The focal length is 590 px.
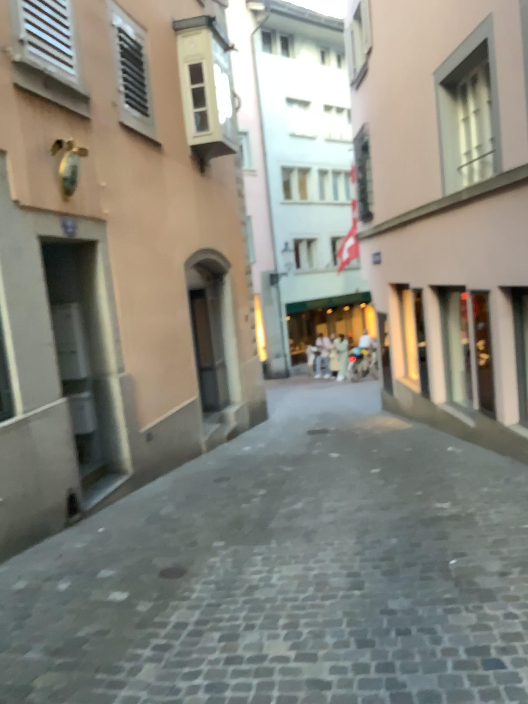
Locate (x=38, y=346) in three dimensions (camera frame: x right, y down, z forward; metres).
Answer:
(-1.80, 0.02, 4.75)

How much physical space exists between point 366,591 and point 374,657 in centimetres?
66

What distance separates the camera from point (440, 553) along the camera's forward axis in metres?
3.62

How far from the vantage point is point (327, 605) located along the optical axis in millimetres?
3039

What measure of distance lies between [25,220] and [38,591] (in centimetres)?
274

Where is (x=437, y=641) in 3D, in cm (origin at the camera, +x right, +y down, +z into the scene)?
(76, 129, 258)

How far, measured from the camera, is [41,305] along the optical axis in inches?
190

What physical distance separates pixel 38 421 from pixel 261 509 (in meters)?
1.94

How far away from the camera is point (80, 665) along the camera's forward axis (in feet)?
8.81

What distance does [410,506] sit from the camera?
15.2ft

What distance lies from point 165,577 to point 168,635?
75 cm

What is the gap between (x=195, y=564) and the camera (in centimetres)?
383

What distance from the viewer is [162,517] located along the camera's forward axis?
493cm

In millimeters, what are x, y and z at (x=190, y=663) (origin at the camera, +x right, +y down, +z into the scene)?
(-323, 1410, 2627)

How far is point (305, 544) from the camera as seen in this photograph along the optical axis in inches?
157

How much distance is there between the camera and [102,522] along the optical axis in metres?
4.87
